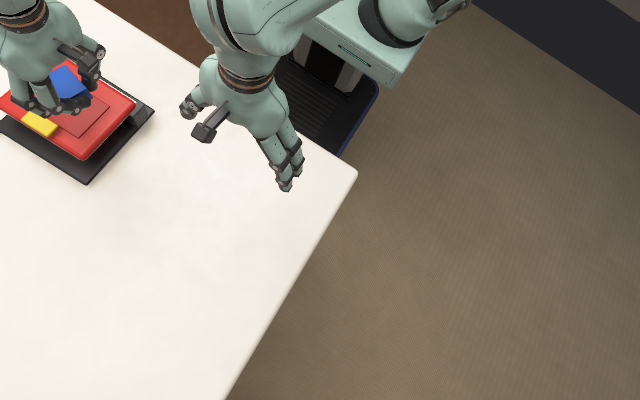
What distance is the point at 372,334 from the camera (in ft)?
5.193

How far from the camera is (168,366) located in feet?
2.416

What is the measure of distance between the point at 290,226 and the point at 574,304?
1.654 meters

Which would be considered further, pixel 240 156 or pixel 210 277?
pixel 240 156

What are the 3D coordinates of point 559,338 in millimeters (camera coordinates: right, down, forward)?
(1088, 629, 1768)

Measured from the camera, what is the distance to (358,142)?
72.42 inches

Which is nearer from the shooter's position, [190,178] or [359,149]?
[190,178]

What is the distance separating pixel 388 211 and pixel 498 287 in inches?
24.09

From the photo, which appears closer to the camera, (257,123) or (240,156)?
(257,123)

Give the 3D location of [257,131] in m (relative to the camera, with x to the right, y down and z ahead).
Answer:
(-0.073, -0.081, 0.458)

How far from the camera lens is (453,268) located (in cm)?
175.4

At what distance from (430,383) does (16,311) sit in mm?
1430

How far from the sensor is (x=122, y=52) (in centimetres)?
90.7

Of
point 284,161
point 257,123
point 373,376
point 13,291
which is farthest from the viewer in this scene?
point 373,376

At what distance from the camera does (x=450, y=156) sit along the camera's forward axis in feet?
6.347

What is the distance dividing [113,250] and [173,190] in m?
0.167

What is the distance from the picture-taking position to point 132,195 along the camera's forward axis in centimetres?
81.5

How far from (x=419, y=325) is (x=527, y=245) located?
0.702 metres

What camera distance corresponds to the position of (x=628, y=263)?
1.984 metres

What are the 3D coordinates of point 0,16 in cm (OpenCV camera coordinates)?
(-36.2, -20.8, 44.0)

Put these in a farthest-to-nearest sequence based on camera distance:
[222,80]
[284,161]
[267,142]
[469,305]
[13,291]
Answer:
[469,305] → [13,291] → [284,161] → [267,142] → [222,80]

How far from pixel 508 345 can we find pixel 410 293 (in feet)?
1.626

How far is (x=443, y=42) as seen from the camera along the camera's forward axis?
2155mm
